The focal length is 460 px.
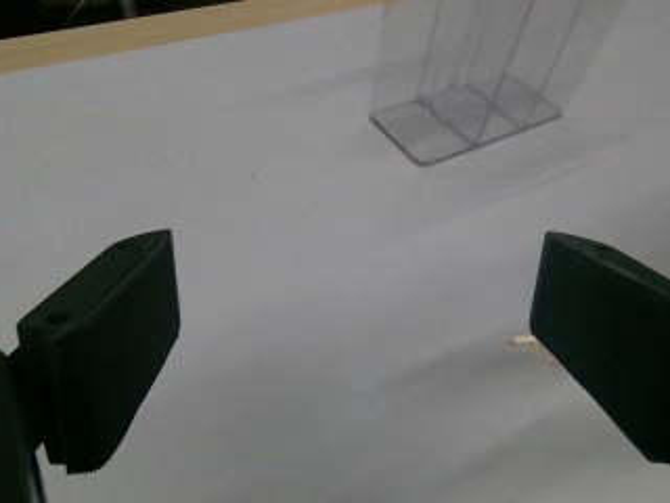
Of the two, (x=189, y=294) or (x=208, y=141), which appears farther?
(x=208, y=141)

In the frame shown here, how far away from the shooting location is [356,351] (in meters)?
0.195

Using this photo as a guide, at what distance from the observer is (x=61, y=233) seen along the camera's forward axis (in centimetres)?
22.5

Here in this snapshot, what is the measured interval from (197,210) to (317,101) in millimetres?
123

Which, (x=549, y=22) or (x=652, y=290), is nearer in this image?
(x=652, y=290)

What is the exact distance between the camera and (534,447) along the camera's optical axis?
17.5 centimetres

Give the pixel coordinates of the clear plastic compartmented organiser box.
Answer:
[476,78]

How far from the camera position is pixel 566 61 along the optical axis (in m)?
0.267

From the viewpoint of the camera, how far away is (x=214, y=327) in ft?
0.649

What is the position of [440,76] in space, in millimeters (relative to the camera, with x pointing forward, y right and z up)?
(232, 54, 89)

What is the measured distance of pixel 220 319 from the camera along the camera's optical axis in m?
0.200

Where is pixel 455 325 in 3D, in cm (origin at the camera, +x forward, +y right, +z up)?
(20.6, 5.4, -3.4)

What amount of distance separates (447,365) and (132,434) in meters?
0.127

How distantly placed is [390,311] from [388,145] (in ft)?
0.395

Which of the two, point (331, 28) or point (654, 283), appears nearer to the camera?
point (654, 283)

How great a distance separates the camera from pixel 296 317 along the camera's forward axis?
203mm

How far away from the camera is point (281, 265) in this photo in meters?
0.221

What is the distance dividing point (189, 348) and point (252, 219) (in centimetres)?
7.8
